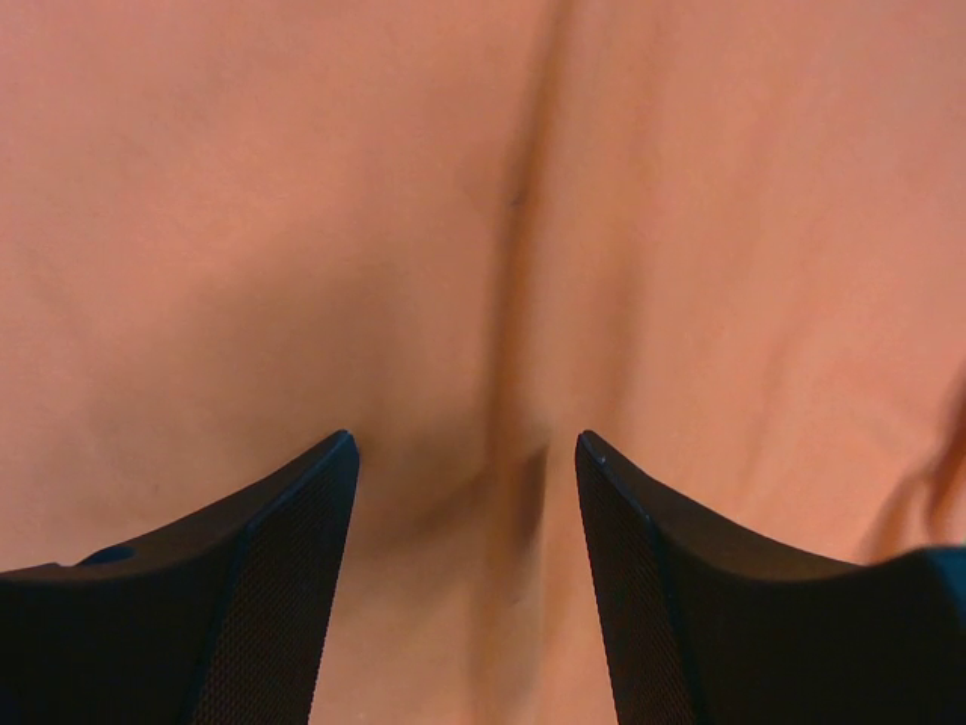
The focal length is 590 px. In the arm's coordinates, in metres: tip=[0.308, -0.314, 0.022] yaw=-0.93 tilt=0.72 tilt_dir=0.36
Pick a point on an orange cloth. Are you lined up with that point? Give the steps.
Orange cloth: at (279, 212)
Where the gripper would land if lowered straight down: (457, 425)
Offset right in the image ≈ -0.041 m
Offset up in the image ≈ 0.055 m
Image right, in the arm's axes = (cos(yaw), sin(yaw)) = (cos(-0.93), sin(-0.93)) = (0.598, -0.802)
Image up, in the arm's axes = (-sin(yaw), cos(yaw)) = (0.802, 0.598)
Move = offset right * image right + offset up * image up = -0.041 * (0.598, -0.802) + 0.055 * (0.802, 0.598) = (0.020, 0.066) m
Target = tip + move = (0.308, -0.314) + (0.020, 0.066) = (0.328, -0.248) m
Distance to move = sqrt(0.020^2 + 0.066^2) = 0.069 m
Lined up (within 0.02 m)? 0.069 >= 0.02, so no
